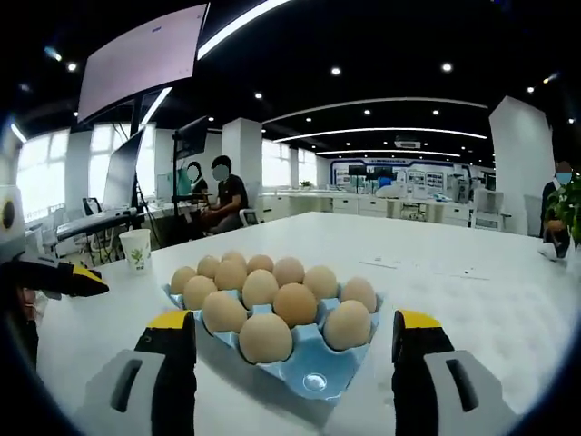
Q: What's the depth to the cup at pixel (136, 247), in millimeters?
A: Depth: 264 mm.
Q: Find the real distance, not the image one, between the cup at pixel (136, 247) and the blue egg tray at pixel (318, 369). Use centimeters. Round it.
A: Roughly 35 cm in a straight line.
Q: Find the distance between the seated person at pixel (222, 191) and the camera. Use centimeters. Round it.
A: The seated person at pixel (222, 191) sits about 209 cm away.
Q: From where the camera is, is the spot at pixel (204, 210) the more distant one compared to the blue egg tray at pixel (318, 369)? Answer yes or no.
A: yes
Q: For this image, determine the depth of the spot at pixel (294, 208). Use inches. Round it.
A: The spot at pixel (294, 208) sits about 129 in away.
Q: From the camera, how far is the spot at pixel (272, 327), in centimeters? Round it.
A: About 12 cm from the camera.
